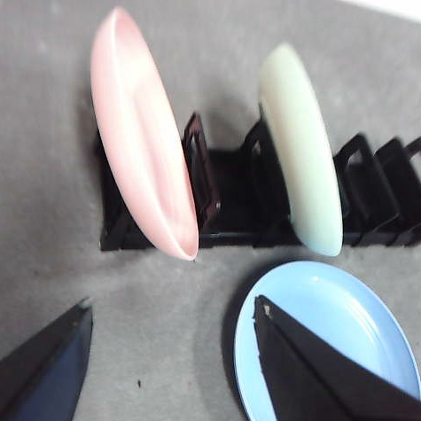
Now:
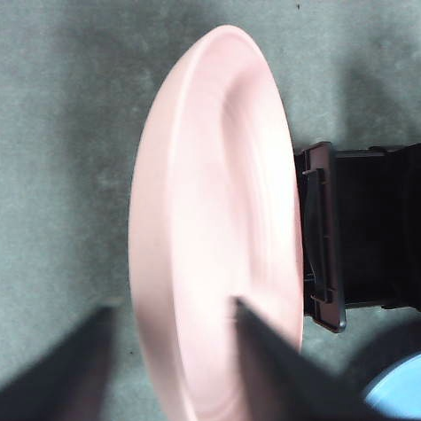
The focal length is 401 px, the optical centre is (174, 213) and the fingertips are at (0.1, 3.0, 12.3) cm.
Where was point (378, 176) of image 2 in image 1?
[235, 165]
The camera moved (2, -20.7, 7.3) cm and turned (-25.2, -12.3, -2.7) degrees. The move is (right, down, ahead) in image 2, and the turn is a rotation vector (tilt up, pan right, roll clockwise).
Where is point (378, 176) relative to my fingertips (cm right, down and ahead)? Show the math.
Same point in image 1: (235, 165)
Lens distortion: small
Corrected for the turn = (235, 165) rotated by (25.2, 12.3, 2.7) degrees = (356, -43)
Shift in y = -43 - 176 = -219 px
Pixels from centre = -43 - 213 = -256 px
Depth = (focal length · move down - pixels from centre · move ahead) / shift = (401 · (-20.7) - (-256) · 7.3) / (-219) = (-8300.7 - (-1868.8)) / (-219) = -6431.9 / (-219) = 29.4 cm
Right of the camera ≈ 14.8 cm
Down from the camera ≈ -2.6 cm
From the fingertips = (right, down, depth) - fingertips = (14.8, -2.6, 29.4) - (0.1, 3.0, 12.3) = (14.7, -5.6, 17.1) cm
Between the fingers? no
